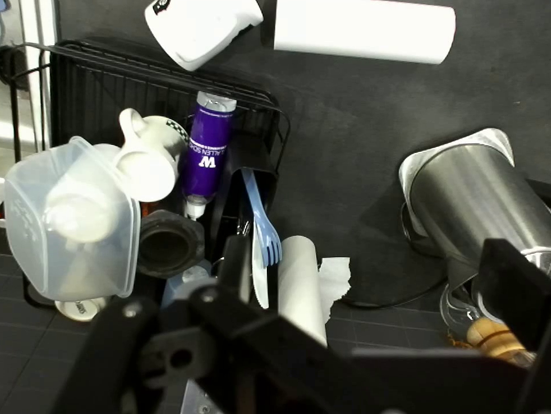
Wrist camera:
[request] Depth check: is pixel <314, 375> in front of pixel <106, 276> from the camera's point of view? Return JSON.
[reply] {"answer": true}
[request] What is the distance between the camera and pixel <23, 134> (inches)? Round it. Return JSON.
[reply] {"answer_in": 27}
[request] What's the distance to pixel <115, 284> from the camera position (inches)? Round it. Return JSON.
[reply] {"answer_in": 21}
[request] Hey, which is nearer the camera, pixel <121, 106> or pixel <142, 154>? Return JSON.
[reply] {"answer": "pixel <142, 154>"}
[request] Please determine how far apart pixel <142, 154> and pixel <68, 294> are. I need it in inches. Round it. Return JSON.
[reply] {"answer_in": 7}
[request] How much distance separates the camera from pixel <68, 294> (inches)? Round it. Return JSON.
[reply] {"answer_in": 20}
